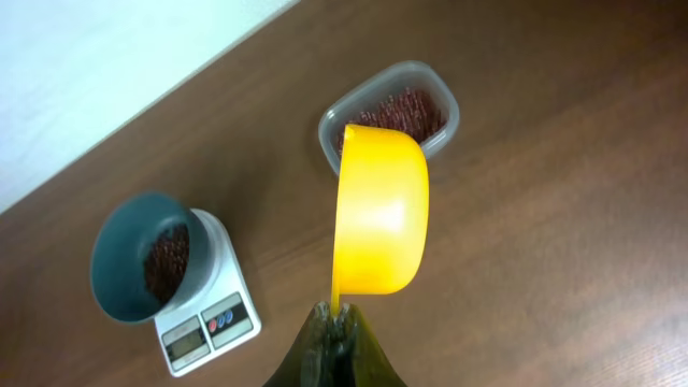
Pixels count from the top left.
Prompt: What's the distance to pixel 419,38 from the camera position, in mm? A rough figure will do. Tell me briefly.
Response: Roughly 517 mm from the viewpoint.

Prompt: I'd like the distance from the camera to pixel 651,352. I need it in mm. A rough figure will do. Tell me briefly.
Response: Around 335 mm.

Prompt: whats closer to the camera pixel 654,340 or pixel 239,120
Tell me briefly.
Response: Going with pixel 654,340.

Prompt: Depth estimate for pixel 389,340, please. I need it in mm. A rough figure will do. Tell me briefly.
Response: It's 415 mm away.

